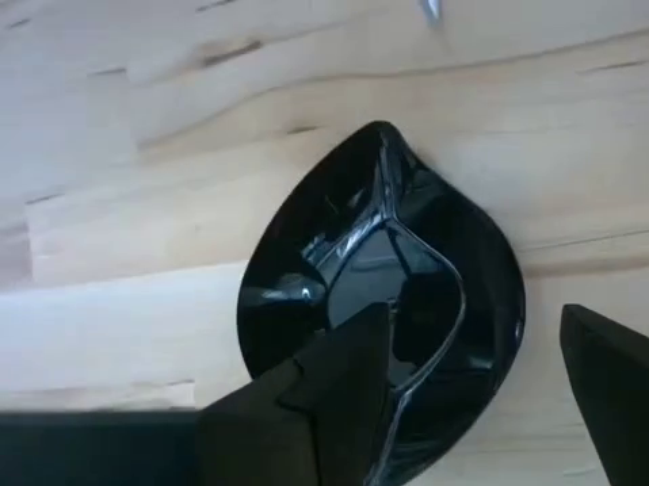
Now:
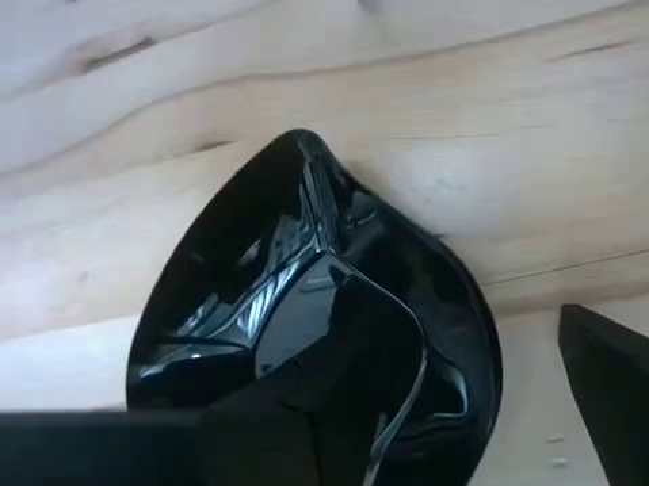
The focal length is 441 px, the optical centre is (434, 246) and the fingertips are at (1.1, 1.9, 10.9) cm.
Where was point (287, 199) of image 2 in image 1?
[365, 176]
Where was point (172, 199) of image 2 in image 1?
[271, 171]
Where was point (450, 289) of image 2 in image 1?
[489, 254]
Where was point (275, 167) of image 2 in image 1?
[359, 150]
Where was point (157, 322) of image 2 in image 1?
[260, 266]
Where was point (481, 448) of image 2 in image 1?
[496, 388]
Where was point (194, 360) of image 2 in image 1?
[284, 300]
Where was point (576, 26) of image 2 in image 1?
[606, 46]
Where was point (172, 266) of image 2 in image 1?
[275, 223]
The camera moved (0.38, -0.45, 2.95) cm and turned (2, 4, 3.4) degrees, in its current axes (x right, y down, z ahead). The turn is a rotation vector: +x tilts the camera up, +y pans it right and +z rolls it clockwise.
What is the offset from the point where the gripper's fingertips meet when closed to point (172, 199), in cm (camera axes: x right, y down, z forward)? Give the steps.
Match in image 1: (271, 171)
Lens distortion: small
With the camera's turn undone = (271, 171) rotated by (-2, -4, -3.4) degrees = (232, 196)
Parallax in x = 232 - 172 = 60 px
Pixels from centre = 232 - 434 = -202 px
Depth = (focal length × move right - pixels from centre × move ahead) / parallax = (441 × 0.38 - (-202) × 2.95) / 60 = (167.58 - (-595.9)) / 60 = 763.48 / 60 = 12.7 cm
Right of the camera = (x - centre x) × depth / focal length = (172 - 434) × 12.7 / 441 = -7.5 cm
Down from the camera = (y - centre y) × depth / focal length = (199 - 246) × 12.7 / 441 = -1.4 cm
Offset = (right, down, depth) - fingertips = (-7.5, -1.4, 12.7) - (1.1, 1.9, 10.9) = (-8.6, -3.3, 1.8) cm
Would closing now pinch that exact spot? no
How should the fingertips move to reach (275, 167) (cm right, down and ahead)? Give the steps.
Match in image 1: (359, 150)
Lens distortion: small
With the camera's turn undone = (359, 150) rotated by (-2, -4, -3.4) degrees = (322, 170)
Parallax in x = 322 - 275 = 47 px
Pixels from centre = 322 - 434 = -112 px
Depth = (focal length × move right - pixels from centre × move ahead) / parallax = (441 × 0.38 - (-112) × 2.95) / 47 = (167.58 - (-330.4)) / 47 = 497.98 / 47 = 10.6 cm
Right of the camera = (x - centre x) × depth / focal length = (275 - 434) × 10.6 / 441 = -3.8 cm
Down from the camera = (y - centre y) × depth / focal length = (167 - 246) × 10.6 / 441 = -1.9 cm
Offset = (right, down, depth) - fingertips = (-3.8, -1.9, 10.6) - (1.1, 1.9, 10.9) = (-4.9, -3.8, -0.3) cm
Would closing now pinch that exact spot? no
